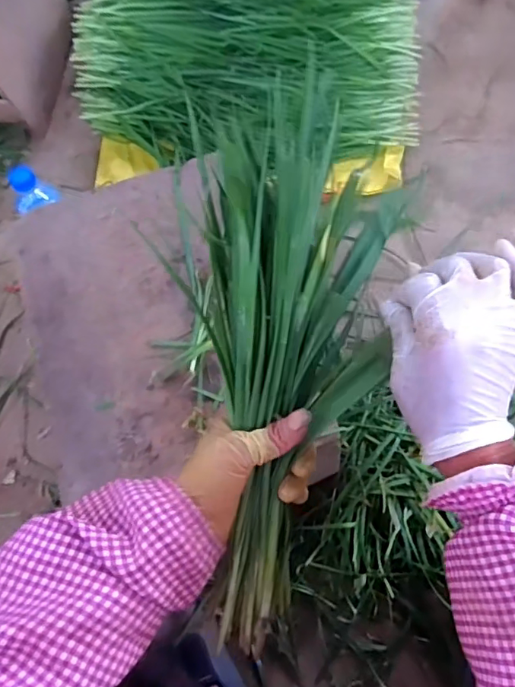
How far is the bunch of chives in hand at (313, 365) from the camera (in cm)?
36.4
